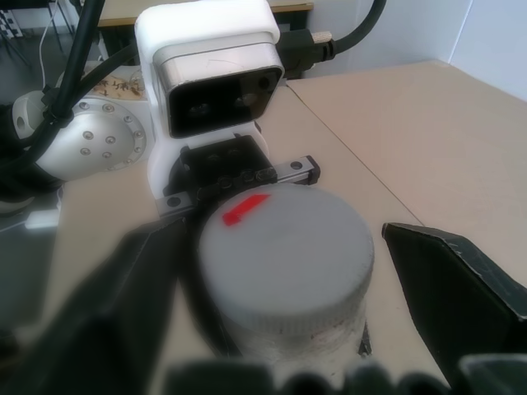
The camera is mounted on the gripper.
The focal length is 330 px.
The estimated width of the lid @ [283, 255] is 46 millimeters.
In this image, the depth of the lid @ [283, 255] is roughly 85 millimeters.
